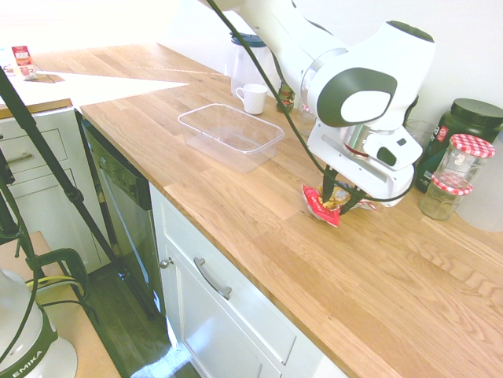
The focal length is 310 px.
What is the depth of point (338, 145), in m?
0.546
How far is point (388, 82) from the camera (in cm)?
38.1
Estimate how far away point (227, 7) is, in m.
0.290
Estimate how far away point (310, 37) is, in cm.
43.1
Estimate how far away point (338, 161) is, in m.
0.556
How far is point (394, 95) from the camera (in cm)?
39.6
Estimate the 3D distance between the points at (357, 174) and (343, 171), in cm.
3.1
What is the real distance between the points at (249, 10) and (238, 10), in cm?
1.8
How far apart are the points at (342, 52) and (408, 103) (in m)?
0.124
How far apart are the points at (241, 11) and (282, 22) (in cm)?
6.8
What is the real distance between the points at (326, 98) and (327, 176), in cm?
24.2
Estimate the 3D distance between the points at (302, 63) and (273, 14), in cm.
7.1
